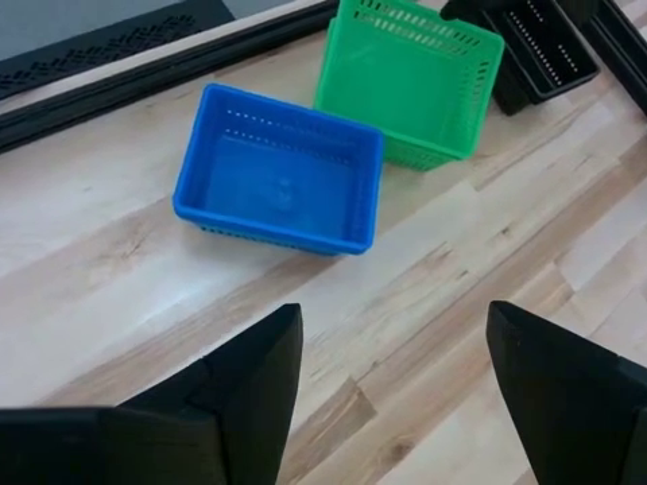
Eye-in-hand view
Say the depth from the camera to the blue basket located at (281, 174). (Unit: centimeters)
About 41.8 centimeters

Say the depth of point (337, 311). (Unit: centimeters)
About 40.4 centimeters

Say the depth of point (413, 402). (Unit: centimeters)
About 39.4 centimeters

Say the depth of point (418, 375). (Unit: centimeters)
About 40.3 centimeters

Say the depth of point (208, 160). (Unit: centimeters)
About 38.5 centimeters

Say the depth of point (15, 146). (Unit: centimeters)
About 38.2 centimeters

